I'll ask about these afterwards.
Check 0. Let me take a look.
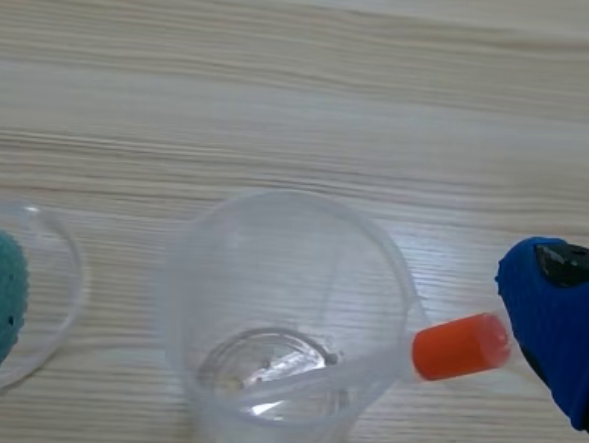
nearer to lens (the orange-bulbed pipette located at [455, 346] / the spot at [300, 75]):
the orange-bulbed pipette located at [455, 346]
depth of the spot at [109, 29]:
365 mm
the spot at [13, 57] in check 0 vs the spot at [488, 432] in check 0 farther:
the spot at [13, 57] in check 0
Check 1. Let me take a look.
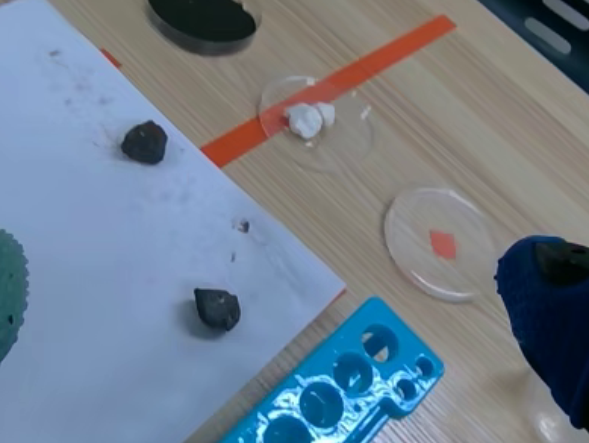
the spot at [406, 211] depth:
426 mm
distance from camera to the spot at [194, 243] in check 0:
288 mm
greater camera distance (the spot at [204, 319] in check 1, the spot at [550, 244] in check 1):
the spot at [204, 319] in check 1
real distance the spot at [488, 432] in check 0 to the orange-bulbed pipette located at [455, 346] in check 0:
133 mm
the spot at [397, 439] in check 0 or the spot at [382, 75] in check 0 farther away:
the spot at [382, 75] in check 0
